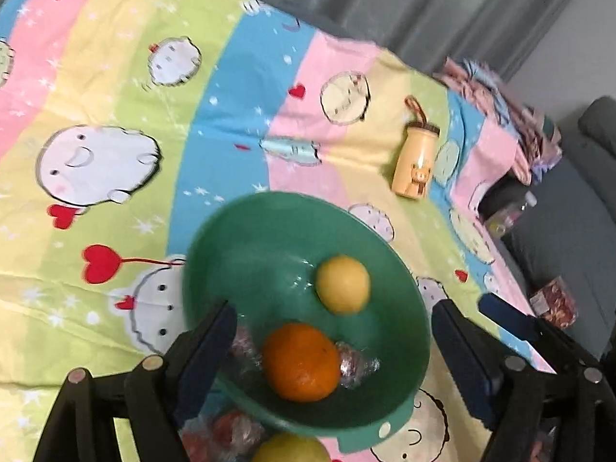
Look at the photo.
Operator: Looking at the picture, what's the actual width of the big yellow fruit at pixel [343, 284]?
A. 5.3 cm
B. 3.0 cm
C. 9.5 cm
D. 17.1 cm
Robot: A
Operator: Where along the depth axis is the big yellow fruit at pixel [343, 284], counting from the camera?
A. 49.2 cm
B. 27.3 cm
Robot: B
